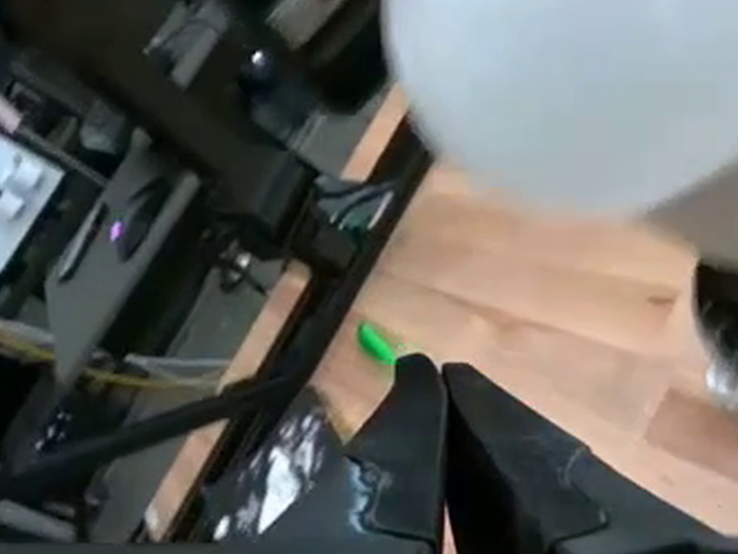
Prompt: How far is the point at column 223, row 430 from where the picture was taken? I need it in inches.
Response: 28.9

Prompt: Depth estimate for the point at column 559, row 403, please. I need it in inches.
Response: 17.0

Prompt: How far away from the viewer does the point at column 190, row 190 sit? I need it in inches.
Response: 37.2

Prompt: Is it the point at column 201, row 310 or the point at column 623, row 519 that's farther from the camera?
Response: point at column 201, row 310

